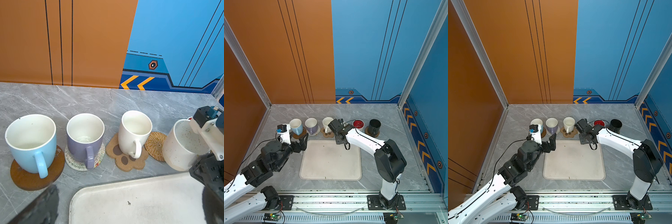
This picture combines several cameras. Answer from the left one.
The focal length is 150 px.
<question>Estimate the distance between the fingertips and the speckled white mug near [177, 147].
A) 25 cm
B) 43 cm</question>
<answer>A</answer>
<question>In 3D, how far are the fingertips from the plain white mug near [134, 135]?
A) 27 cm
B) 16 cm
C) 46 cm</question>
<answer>A</answer>
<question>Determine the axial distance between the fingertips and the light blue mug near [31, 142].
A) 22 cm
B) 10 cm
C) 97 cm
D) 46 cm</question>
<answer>A</answer>
